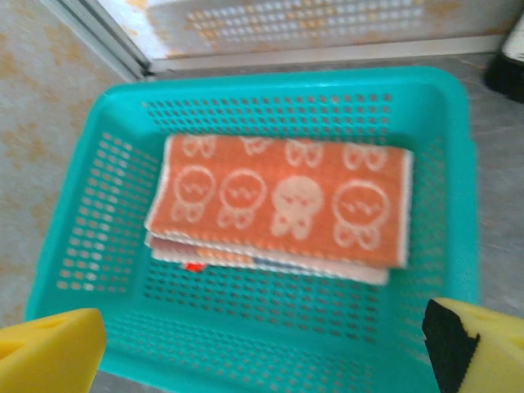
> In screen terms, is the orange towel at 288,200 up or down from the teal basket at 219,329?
up
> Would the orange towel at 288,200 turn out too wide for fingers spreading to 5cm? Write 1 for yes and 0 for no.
1
